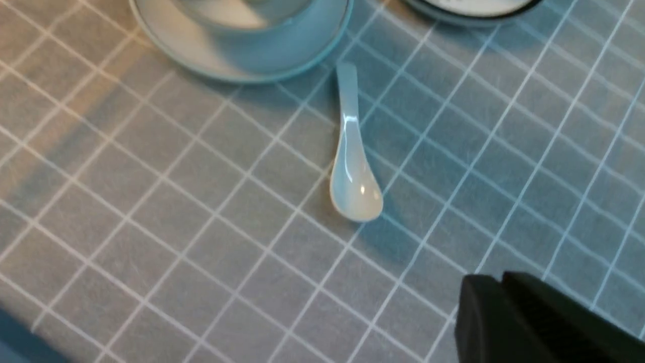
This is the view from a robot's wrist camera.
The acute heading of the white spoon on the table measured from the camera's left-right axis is 88 degrees.
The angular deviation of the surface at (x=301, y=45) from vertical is 84 degrees.
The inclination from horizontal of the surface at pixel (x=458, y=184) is 0 degrees.
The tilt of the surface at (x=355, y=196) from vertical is 58 degrees.
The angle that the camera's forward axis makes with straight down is 18 degrees.
